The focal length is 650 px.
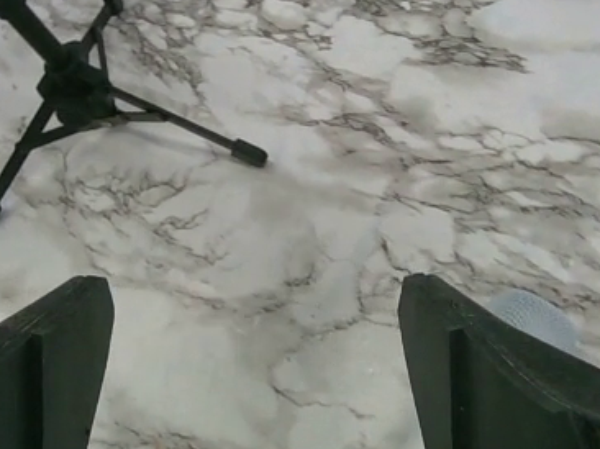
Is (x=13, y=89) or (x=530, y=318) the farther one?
(x=13, y=89)

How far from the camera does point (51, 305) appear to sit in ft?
0.389

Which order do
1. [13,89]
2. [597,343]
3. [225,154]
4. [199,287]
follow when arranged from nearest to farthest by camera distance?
[597,343] < [199,287] < [225,154] < [13,89]

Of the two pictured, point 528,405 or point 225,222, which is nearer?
point 528,405

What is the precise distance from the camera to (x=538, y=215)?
13.49 inches

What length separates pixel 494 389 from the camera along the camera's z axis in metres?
0.092

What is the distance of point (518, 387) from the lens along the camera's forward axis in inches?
3.27

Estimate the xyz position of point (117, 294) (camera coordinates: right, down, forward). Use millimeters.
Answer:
(-109, 41, 380)

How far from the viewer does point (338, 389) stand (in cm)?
33.0

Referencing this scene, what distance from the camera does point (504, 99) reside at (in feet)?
1.228

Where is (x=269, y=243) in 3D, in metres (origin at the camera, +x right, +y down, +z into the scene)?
(-0.018, 0.011, 0.371)

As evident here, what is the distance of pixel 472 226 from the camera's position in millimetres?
348

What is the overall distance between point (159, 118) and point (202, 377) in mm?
169

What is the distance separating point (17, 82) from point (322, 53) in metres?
0.231

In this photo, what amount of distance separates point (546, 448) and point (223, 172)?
336 mm

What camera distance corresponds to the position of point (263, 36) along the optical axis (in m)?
0.433

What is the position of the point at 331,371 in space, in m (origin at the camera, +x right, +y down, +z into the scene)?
(0.016, 0.075, 0.334)

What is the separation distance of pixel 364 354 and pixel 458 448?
0.225m

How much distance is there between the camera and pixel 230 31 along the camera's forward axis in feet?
1.449

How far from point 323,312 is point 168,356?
0.090 meters

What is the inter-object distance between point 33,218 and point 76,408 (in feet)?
1.055

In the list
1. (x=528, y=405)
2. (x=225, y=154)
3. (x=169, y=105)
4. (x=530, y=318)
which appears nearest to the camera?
(x=528, y=405)

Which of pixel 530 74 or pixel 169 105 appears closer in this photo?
pixel 530 74
